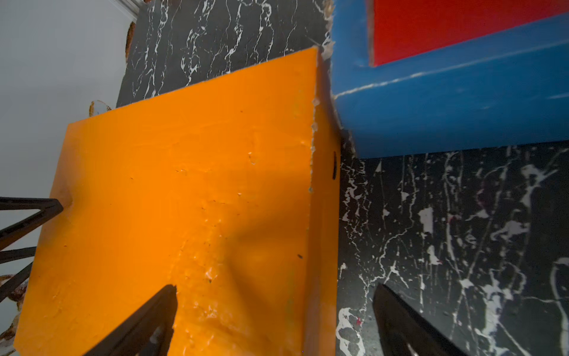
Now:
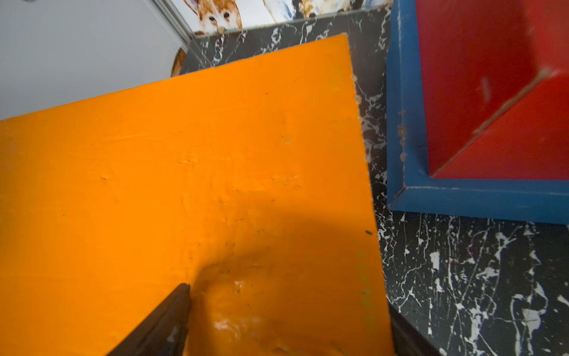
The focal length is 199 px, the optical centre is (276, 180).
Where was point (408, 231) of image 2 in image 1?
[386, 184]
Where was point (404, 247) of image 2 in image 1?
[382, 207]
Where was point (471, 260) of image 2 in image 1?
[482, 213]
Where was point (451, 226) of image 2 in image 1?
[449, 167]
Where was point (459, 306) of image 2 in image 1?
[465, 283]
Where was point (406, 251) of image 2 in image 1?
[385, 212]
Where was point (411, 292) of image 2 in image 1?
[393, 268]
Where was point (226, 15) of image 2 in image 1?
out of view
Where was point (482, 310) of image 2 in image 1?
[502, 286]
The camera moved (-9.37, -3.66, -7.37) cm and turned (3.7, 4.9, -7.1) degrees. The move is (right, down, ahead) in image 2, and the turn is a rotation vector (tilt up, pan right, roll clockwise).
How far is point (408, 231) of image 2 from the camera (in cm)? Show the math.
In image 1: (386, 184)
Lens distortion: small
With the camera's turn undone = (386, 184) rotated by (-3.7, -4.9, 7.1) degrees = (363, 209)
Shift in x = 363 − 408 = -45 px
Pixels from centre = 363 − 276 = 87 px
Depth = (focal length × move right − pixels from centre × move ahead) / shift = (199 × (-9.37) − 87 × (-7.37)) / (-45) = (-1864.63 − (-641.19)) / (-45) = -1223.44 / (-45) = 27.2 cm
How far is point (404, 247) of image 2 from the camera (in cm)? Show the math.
In image 1: (382, 207)
Lens distortion: small
With the camera's turn undone = (382, 207) rotated by (-3.7, -4.9, 7.1) degrees = (358, 230)
Shift in x = 358 − 404 = -46 px
Pixels from centre = 358 − 276 = 82 px
Depth = (focal length × move right − pixels from centre × move ahead) / shift = (199 × (-9.37) − 82 × (-7.37)) / (-46) = (-1864.63 − (-604.34)) / (-46) = -1260.29 / (-46) = 27.4 cm
